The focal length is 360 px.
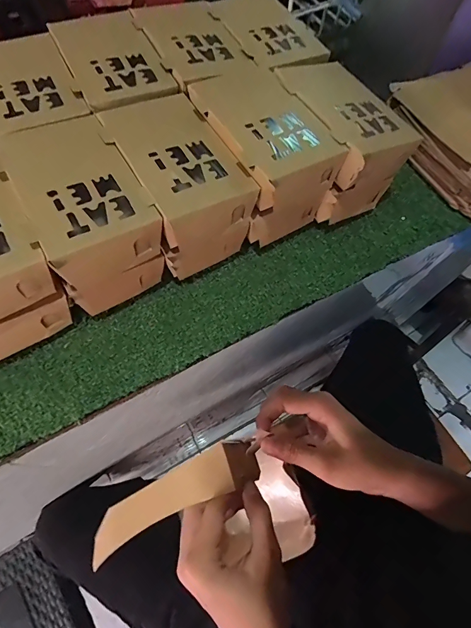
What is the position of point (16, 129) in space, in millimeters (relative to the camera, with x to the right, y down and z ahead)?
(-197, -165, 322)

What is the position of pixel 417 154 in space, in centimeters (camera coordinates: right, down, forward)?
(23.6, -20.6, 46.2)

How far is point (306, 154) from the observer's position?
0.322 metres

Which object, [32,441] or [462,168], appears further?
[462,168]

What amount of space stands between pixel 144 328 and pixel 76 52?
295 mm

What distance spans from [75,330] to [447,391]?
4.731ft

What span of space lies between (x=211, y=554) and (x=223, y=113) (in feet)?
1.237

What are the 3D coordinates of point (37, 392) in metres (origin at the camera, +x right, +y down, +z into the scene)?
(-0.182, 0.072, 0.326)

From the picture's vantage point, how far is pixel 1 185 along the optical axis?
0.960 feet

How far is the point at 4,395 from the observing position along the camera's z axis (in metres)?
0.324

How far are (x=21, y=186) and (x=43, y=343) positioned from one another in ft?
0.475

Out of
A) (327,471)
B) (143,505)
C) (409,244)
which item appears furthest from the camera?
(409,244)

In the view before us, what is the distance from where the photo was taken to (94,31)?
388mm

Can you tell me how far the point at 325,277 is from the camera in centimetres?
39.5

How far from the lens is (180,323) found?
36.1 centimetres

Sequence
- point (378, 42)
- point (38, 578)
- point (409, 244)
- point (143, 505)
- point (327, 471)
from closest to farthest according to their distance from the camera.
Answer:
1. point (327, 471)
2. point (143, 505)
3. point (409, 244)
4. point (378, 42)
5. point (38, 578)

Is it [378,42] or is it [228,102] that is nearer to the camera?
[228,102]

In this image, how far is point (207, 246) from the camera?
345mm

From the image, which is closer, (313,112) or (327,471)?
(327,471)

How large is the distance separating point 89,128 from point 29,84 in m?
0.093

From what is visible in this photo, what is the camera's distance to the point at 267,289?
383mm

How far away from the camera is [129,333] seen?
0.355 metres

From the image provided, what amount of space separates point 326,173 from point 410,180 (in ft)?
0.676
